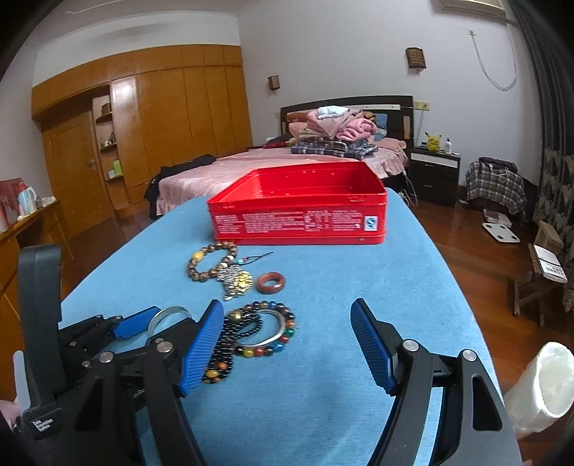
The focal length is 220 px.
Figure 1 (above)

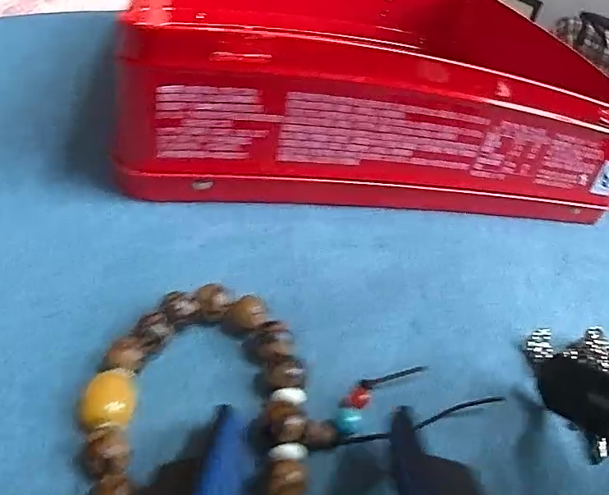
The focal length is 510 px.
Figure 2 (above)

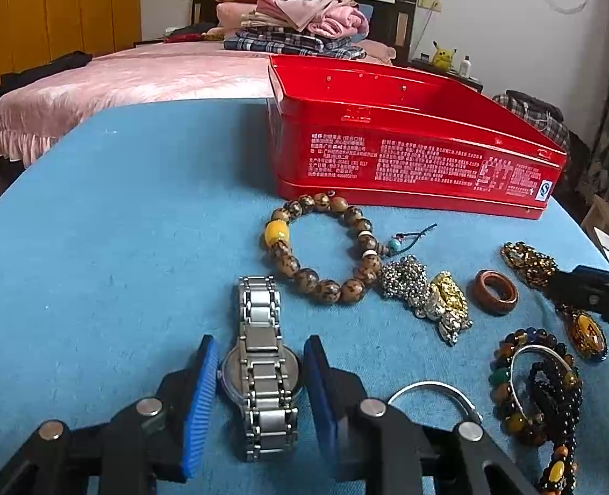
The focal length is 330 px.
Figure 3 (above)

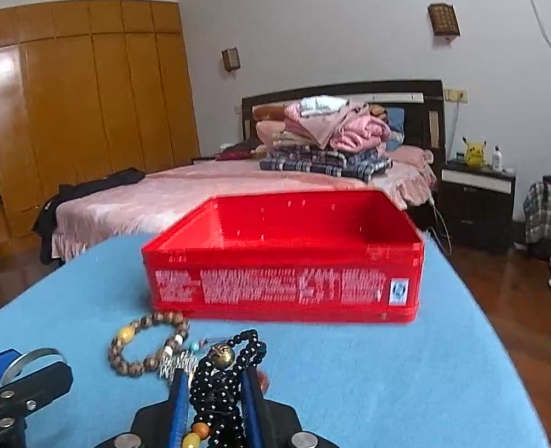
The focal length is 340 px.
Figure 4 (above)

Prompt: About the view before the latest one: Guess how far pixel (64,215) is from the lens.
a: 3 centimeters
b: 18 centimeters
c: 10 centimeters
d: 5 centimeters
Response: b

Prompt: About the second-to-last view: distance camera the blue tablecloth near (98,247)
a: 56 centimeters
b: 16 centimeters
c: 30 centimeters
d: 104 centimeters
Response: b

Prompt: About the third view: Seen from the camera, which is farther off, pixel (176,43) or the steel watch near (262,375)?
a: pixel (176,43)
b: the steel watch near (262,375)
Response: a

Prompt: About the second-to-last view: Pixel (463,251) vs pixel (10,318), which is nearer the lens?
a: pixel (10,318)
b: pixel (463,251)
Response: a

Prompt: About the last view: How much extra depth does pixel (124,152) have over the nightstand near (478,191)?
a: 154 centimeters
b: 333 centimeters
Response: a

